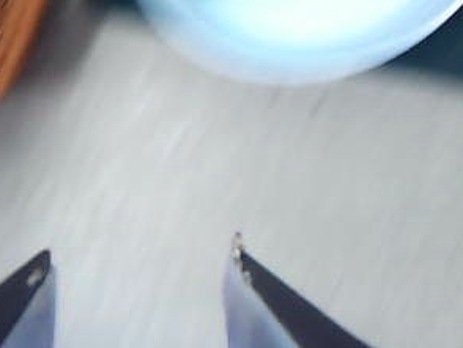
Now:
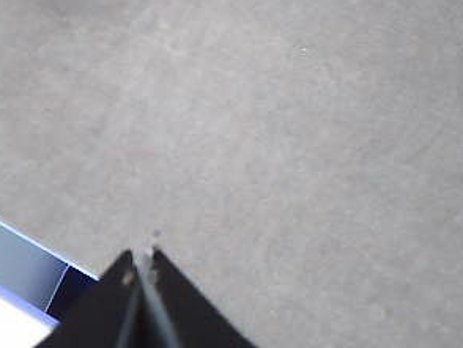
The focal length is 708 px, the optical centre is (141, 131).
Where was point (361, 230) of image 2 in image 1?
out of view
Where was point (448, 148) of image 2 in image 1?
[343, 313]
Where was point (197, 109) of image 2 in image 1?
[98, 296]
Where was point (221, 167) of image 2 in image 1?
out of view
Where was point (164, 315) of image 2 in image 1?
on the gripper
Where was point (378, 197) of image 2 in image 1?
out of view
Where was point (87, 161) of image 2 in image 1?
out of view
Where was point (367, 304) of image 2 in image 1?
out of view
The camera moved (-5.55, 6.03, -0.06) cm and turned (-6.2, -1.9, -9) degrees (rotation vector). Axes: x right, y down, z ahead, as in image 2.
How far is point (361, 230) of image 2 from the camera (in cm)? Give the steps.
Same point in image 1: out of view, so can't triangulate
Depth by eye ≈ 37.6 cm
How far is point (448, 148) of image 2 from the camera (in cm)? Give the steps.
Same point in image 1: (343, 313)
Lens distortion: small
Corrected for the turn = (343, 313) rotated by (6.2, 1.9, 9) degrees = (339, 265)
Parallax in y = 265 - 148 = 117 px
Pixels from centre = 265 - 131 = 134 px
Depth = (focal length * move down - pixels from centre * move ahead) / parallax = (708 * 6.03 - 134 * (-0.06)) / 117 = (4269.24 - (-8.04)) / 117 = 4277.28 / 117 = 36.6 cm
